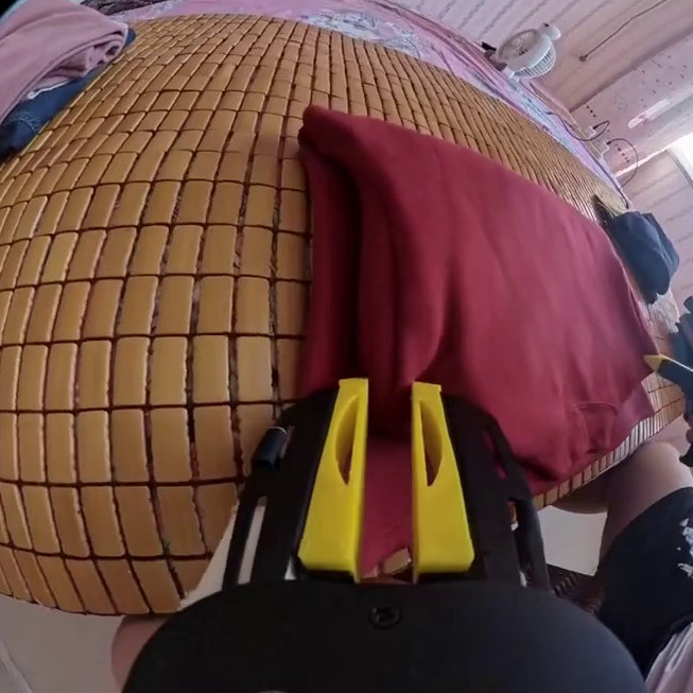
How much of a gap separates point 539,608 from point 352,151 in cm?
23.5

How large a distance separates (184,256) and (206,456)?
0.11 meters

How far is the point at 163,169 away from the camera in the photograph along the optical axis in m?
0.17

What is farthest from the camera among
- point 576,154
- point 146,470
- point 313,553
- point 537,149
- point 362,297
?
point 576,154

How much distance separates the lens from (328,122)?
0.623 ft

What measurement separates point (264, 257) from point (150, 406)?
10.3 cm

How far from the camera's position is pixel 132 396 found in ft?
0.42

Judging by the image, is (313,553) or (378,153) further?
(378,153)

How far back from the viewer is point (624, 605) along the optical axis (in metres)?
0.15

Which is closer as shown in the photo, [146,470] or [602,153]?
[146,470]

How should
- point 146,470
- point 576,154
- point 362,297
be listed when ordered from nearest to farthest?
point 146,470 → point 362,297 → point 576,154

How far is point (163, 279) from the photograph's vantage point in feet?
0.50

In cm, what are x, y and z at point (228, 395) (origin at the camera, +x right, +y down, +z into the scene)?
(-5.9, 2.3, 14.3)

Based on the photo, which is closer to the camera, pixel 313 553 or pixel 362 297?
pixel 313 553

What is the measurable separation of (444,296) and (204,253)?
0.14 meters

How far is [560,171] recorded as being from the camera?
47.8 centimetres

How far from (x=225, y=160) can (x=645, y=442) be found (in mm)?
632

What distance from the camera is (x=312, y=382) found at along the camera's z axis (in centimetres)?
15.2

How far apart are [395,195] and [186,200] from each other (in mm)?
132

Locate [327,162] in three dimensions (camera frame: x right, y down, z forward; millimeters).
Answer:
(-18, -134, 200)

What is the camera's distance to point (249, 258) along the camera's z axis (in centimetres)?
17.2

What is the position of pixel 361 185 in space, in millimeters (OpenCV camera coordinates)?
(7, -103, 178)

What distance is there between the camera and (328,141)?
0.638 ft
